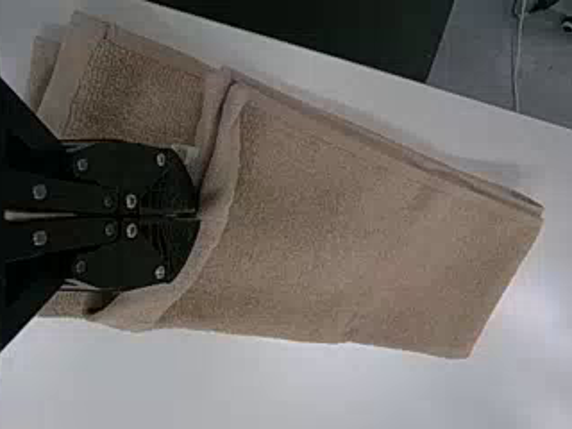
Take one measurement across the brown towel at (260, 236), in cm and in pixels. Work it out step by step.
True span ≈ 17.0 cm
Edge pixels: (223, 330), (311, 109)
Span in the image = √((311 − 223)² + (330 − 109)²) = 238 px
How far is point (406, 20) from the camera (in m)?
0.716
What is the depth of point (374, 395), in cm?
43.0
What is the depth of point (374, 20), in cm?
67.7
